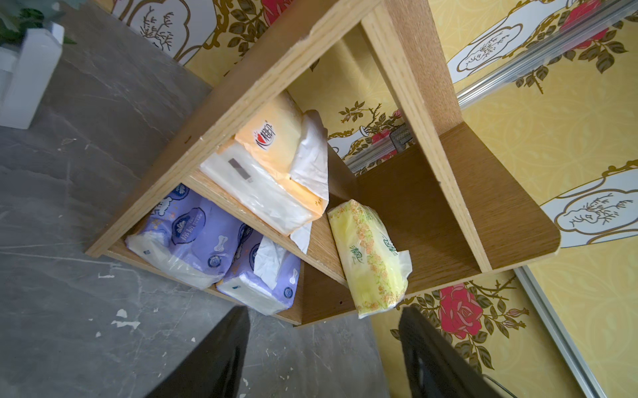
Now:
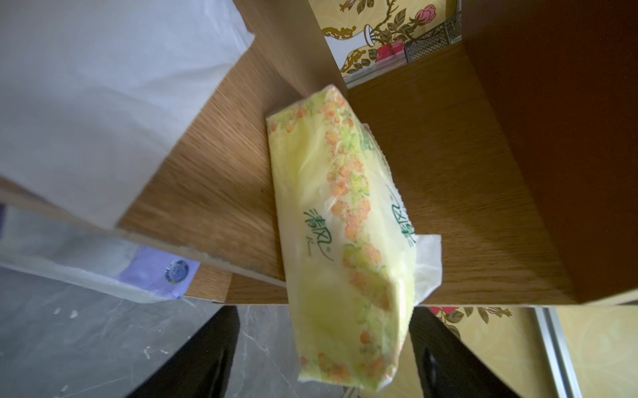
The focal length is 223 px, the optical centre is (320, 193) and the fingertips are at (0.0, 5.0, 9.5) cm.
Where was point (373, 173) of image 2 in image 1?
[373, 228]
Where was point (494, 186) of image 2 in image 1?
[441, 224]
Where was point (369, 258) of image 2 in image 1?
[376, 259]
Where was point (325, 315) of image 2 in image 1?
[364, 285]
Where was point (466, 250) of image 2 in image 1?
[432, 259]
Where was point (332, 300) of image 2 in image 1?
[366, 278]
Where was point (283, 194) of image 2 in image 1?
[339, 242]
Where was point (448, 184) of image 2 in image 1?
[419, 226]
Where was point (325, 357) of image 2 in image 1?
[367, 302]
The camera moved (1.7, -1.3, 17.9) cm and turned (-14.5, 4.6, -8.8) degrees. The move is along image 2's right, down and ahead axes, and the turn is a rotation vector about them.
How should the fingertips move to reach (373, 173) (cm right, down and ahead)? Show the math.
Same point in image 1: (373, 228)
Lens distortion: small, but non-square pixels can throw off triangulation
Estimated depth ≈ 10.8 cm
Right of the camera = (x - centre x) * depth / focal length = (373 - 320) * 10.8 / 223 = 2.6 cm
Down from the camera = (y - centre y) * depth / focal length = (173 - 193) * 10.8 / 223 = -1.0 cm
Offset = (right, down, depth) - fingertips = (2.6, -1.0, 10.8) - (0.0, 5.0, 9.5) = (2.6, -6.0, 1.3) cm
Between the fingers? no
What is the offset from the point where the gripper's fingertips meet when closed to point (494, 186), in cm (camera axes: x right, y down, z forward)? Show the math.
Same point in image 1: (441, 224)
Lens distortion: small
With the camera's turn undone = (441, 224) rotated by (14.5, -4.6, 8.8) degrees = (416, 183)
Shift in x = 416 - 494 = -78 px
Pixels from centre = 416 - 320 = 96 px
Depth = (focal length * move right - pixels from centre * move ahead) / shift = (223 * 1.7 - 96 * 17.9) / (-78) = (379.1 - 1718.4) / (-78) = -1339.3 / (-78) = 17.2 cm
Right of the camera = (x - centre x) * depth / focal length = (494 - 320) * 17.2 / 223 = 13.4 cm
Down from the camera = (y - centre y) * depth / focal length = (186 - 193) * 17.2 / 223 = -0.5 cm
Offset = (right, down, depth) - fingertips = (13.4, -0.5, 17.2) - (0.0, 5.0, 9.5) = (13.4, -5.5, 7.7) cm
Between the fingers? no
